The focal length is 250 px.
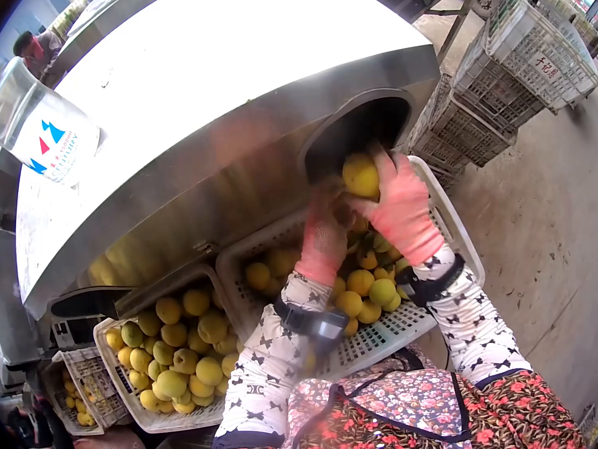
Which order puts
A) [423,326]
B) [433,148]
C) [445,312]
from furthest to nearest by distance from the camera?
1. [433,148]
2. [423,326]
3. [445,312]

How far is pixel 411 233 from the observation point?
0.29 metres

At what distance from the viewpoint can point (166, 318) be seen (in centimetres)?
53.0

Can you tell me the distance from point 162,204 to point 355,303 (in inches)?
21.69

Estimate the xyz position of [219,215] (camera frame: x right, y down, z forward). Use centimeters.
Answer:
(-18.2, -1.9, 54.3)

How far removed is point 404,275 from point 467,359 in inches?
6.73

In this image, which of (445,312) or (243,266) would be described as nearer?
(445,312)

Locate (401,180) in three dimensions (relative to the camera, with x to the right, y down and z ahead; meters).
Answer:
(0.128, -0.056, 0.289)

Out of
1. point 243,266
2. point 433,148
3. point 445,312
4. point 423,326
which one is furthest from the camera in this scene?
point 433,148

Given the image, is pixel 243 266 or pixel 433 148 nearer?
pixel 243 266

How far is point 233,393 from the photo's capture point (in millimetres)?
272

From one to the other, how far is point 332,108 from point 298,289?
237 millimetres

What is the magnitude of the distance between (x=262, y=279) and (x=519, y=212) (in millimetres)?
2525

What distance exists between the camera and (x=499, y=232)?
171.5 centimetres

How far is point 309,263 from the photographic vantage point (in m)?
0.34

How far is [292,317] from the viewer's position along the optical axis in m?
0.32

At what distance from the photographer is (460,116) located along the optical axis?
2.842ft

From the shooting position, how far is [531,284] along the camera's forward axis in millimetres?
1667

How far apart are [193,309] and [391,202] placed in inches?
20.37

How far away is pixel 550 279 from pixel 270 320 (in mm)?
3317

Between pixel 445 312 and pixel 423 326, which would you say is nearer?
pixel 445 312

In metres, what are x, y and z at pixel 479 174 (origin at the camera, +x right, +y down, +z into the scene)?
(1.629, -0.465, 1.782)

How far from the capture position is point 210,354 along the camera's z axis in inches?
21.77
